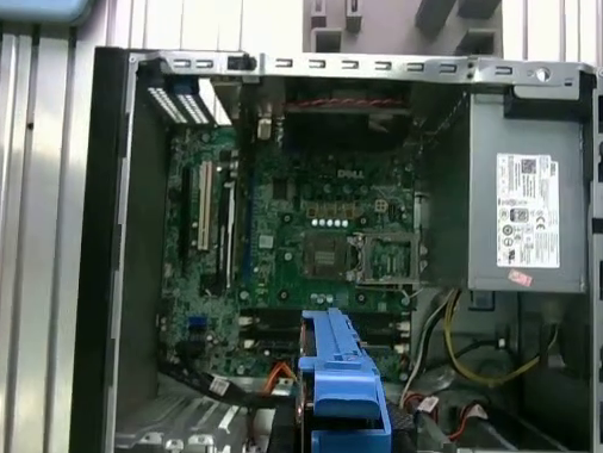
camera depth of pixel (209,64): 0.323 meters
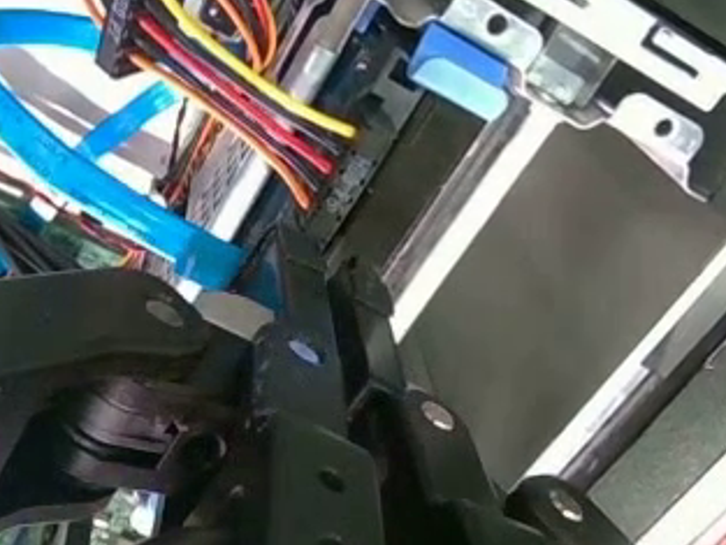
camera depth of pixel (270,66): 0.215 meters
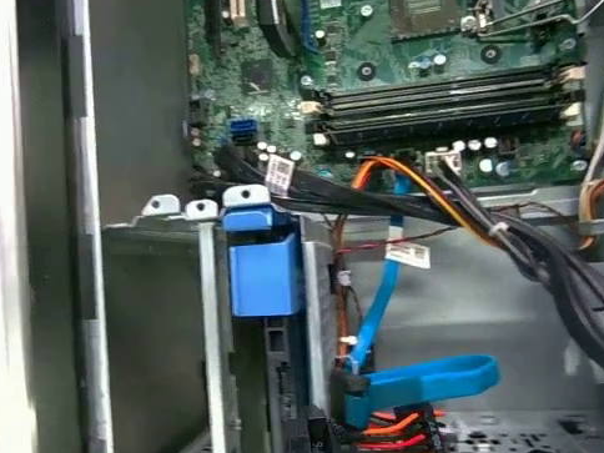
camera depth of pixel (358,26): 0.327 meters
